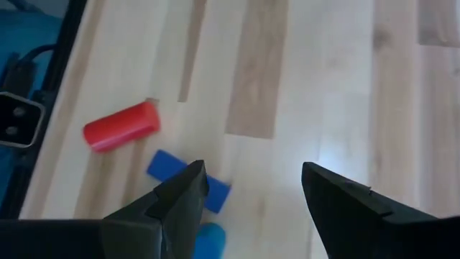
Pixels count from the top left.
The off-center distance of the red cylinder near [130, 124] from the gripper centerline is 10 centimetres to the left.
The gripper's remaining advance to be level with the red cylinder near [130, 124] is 10 centimetres.
